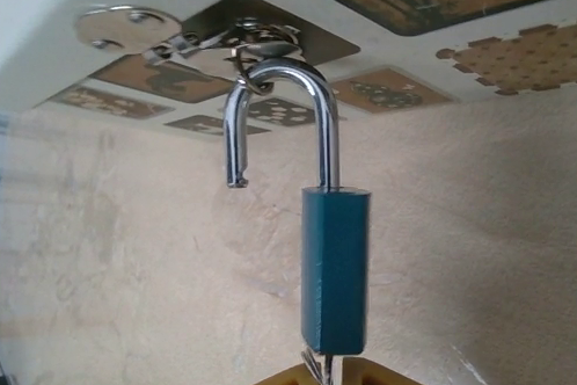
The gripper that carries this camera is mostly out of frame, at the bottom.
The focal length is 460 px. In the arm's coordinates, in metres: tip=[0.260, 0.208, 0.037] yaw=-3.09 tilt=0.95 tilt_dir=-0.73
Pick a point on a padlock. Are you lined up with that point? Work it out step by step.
Padlock: pixel (335, 269)
Spot straight below the gripper: (415, 366)
Error right in the image ≈ 0.019 m (as if seen from straight overhead; perspective puts the point's pixel left of the landing spot)
Error up in the image ≈ 0.022 m
Image right, in the arm's axes = (cos(yaw), sin(yaw)) = (cos(-3.09), sin(-3.09)) = (-0.999, -0.052)
Image up, in the arm's axes = (-sin(yaw), cos(yaw)) = (0.052, -0.999)
Move = error right * image right + error up * image up = 0.019 * (-0.999, -0.052) + 0.022 * (0.052, -0.999) = (-0.018, -0.023) m
Goal = tip + move = (0.260, 0.208) + (-0.018, -0.023) = (0.242, 0.185) m
Length of the move = sqrt((-0.018)^2 + (-0.023)^2) = 0.029 m
Lined up (within 0.02 m)? 0.029 >= 0.02, so no
